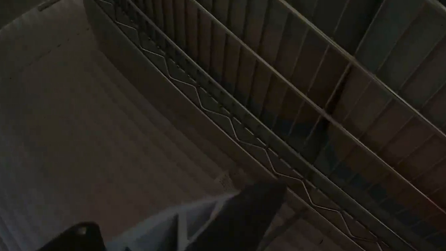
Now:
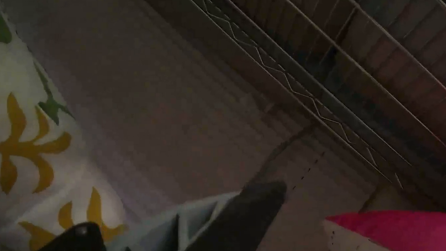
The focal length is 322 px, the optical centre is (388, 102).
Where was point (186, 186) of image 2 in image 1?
out of view
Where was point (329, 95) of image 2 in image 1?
[321, 176]
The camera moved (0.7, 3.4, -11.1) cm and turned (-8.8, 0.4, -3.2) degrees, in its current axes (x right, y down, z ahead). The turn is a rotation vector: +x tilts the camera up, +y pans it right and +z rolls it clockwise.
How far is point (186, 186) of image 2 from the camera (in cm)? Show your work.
Same point in image 1: out of view, so can't triangulate
Estimated depth ≈ 49.4 cm
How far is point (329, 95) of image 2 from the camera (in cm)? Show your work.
Same point in image 1: (321, 176)
Lens distortion: small
Without the rotation = (321, 176) rotated by (8.8, -0.4, 3.2) degrees = (318, 122)
Parallax in y = 122 - 95 = 27 px
Pixels from centre = 122 - 102 = 20 px
Depth = (focal length × move down - pixels from centre × move ahead) / parallax = (322 × 3.4 - 20 × (-11.1)) / 27 = (1094.8 - (-222)) / 27 = 1316.8 / 27 = 48.8 cm
